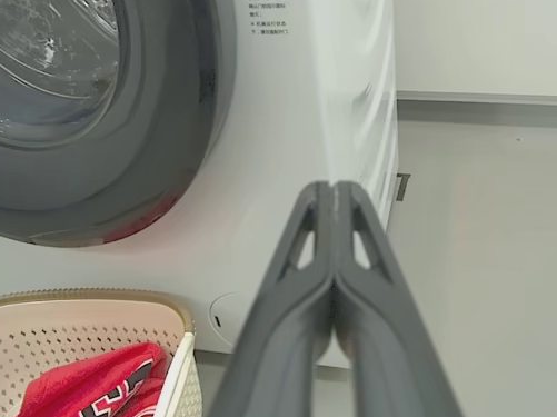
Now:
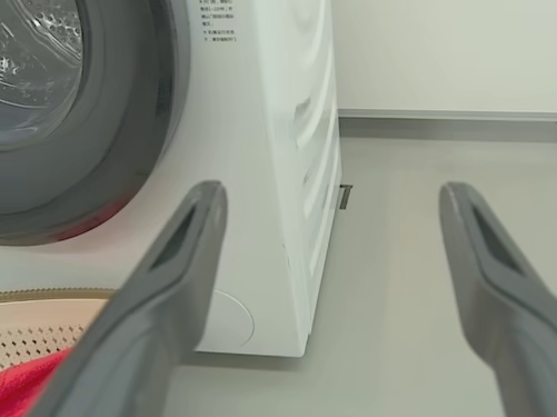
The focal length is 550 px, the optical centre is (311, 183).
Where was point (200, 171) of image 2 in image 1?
[251, 169]
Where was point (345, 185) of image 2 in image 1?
[402, 174]
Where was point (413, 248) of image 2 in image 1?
[474, 247]
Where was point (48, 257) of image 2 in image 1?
[90, 255]
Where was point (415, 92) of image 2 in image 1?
[481, 74]
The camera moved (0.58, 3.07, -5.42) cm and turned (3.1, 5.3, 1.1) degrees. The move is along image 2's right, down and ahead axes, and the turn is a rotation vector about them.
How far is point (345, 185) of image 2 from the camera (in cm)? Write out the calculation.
Match in image 1: (402, 174)
Lens distortion: small
Without the rotation = (402, 174) rotated by (-3.1, -5.3, -1.1) degrees = (350, 202)
Parallax in y = 202 - 185 = 17 px
Pixels from centre = 202 - 183 = 19 px
Depth = (focal length × move down - pixels from centre × move ahead) / parallax = (550 × 3.07 - 19 × (-5.42)) / 17 = (1688.5 - (-102.98)) / 17 = 1791.48 / 17 = 105.4 cm
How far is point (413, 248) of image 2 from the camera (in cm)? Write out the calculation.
Match in image 1: (474, 247)
Lens distortion: small
Without the rotation = (474, 247) rotated by (-3.1, -5.3, -1.1) degrees = (422, 273)
Parallax in y = 273 - 248 = 25 px
Pixels from centre = 273 - 183 = 90 px
Depth = (focal length × move down - pixels from centre × move ahead) / parallax = (550 × 3.07 - 90 × (-5.42)) / 25 = (1688.5 - (-487.8)) / 25 = 2176.3 / 25 = 87.1 cm
